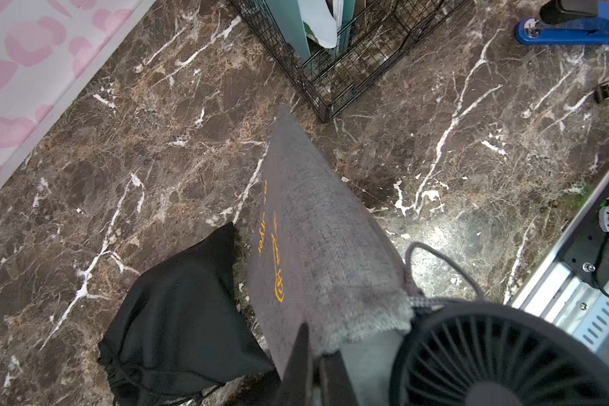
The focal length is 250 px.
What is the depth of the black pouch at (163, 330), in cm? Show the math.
Real size: about 17.9 cm
Edges: (99, 357), (234, 302)
Size in pixels = sqrt((234 - 99)^2 + (357 - 302)^2) = 146 px
Distance = focal length * real size / size in pixels = 250 * 17.9 / 146 = 30.7 cm
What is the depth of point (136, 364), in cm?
28.8
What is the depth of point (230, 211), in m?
0.377
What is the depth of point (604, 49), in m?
0.386
